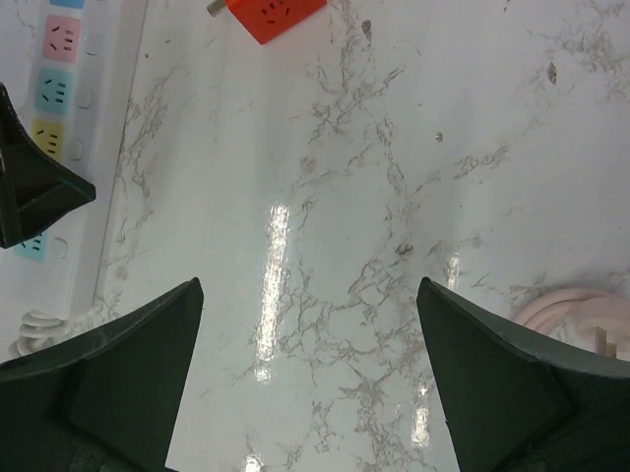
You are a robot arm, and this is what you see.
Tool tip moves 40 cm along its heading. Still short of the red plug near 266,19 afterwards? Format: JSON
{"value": false}
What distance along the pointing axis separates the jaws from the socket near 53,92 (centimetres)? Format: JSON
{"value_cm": 21.2}
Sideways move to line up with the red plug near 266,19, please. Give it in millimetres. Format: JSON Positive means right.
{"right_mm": -29}
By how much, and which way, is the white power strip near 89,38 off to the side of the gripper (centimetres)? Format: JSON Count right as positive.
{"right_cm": -17.5}
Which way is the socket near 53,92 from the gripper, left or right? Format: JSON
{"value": "left"}
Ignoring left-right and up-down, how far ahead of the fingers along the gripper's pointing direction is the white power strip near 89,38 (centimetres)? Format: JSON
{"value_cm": 23.7}
